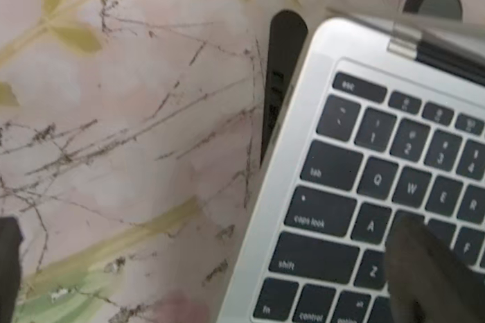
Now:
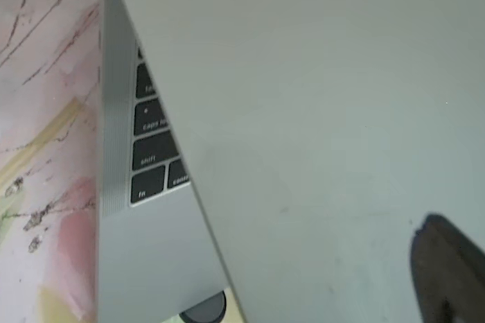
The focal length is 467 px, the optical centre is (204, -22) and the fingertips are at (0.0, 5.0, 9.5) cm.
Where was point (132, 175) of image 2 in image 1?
[265, 277]
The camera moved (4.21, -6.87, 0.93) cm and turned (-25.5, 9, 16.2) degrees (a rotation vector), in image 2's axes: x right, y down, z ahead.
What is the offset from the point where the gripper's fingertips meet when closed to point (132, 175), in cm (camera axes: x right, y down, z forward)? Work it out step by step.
Match in image 1: (265, 277)
Lens distortion: small
Without the rotation = (265, 277) rotated by (25.5, -9, -16.2) degrees = (229, 22)
Disparity in y = 22 − 175 = -153 px
Pixels from centre = 22 − (-22) = 44 px
Depth = (focal length × move down − pixels from centre × move ahead) / disparity = (467 × (-6.87) − 44 × 0.93) / (-153) = (-3208.29 − 40.92) / (-153) = -3249.21 / (-153) = 21.2 cm
Right of the camera ≈ -3.3 cm
Down from the camera ≈ 8.4 cm
From the fingertips = (right, down, depth) − fingertips = (-3.3, 8.4, 21.2) − (0.0, 5.0, 9.5) = (-3.3, 3.4, 11.7) cm
Would the fingertips close on that exact spot? no
